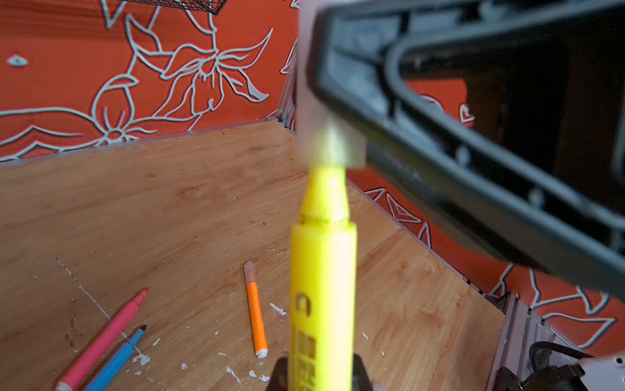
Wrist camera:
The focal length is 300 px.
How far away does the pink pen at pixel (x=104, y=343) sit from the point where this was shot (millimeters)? around 324 mm
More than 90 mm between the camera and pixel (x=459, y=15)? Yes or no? no
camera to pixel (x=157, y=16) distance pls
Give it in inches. around 20.5 in
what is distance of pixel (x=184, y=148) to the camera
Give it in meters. around 0.625 m
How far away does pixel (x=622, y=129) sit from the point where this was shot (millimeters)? around 61 mm
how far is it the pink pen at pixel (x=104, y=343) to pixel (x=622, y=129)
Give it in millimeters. around 424 mm
